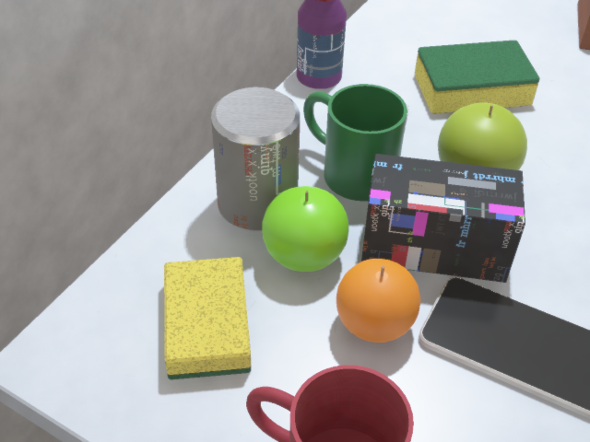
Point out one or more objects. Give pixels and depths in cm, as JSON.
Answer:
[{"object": "sponge", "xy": [476, 75], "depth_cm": 83.1}, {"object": "can", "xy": [253, 153], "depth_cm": 65.1}]

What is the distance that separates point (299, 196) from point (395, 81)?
10.99 inches

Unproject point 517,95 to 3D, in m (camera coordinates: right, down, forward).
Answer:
(0.233, -0.131, 0.840)

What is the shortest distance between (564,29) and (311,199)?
0.48m

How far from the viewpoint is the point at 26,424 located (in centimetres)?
112.9

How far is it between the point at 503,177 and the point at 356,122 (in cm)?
16.4

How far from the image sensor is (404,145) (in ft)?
2.65

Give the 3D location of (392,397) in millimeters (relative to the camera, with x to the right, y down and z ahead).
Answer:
(64, 116, 527)

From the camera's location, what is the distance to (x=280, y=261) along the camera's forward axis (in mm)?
666

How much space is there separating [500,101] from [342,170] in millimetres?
219

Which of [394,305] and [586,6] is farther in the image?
[586,6]

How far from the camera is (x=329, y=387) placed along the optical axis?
1.773ft

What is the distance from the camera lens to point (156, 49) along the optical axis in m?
1.04

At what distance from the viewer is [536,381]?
0.61 meters

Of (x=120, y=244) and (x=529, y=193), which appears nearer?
(x=120, y=244)

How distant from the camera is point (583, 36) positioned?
0.92 m

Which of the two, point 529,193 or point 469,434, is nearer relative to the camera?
point 469,434

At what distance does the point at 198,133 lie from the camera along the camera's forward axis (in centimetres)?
122.5
